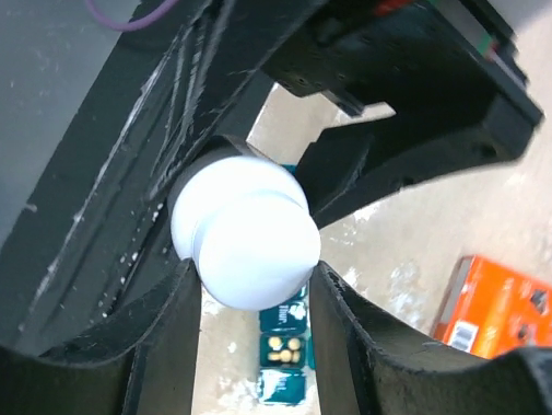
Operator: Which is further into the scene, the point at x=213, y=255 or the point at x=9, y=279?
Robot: the point at x=9, y=279
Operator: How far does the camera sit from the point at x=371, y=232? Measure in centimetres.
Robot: ~39.4 centimetres
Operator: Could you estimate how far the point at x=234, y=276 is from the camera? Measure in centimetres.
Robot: ~12.9 centimetres
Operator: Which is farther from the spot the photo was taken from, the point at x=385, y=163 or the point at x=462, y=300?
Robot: the point at x=462, y=300
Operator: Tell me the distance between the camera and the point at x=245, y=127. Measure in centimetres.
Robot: ~40.1 centimetres
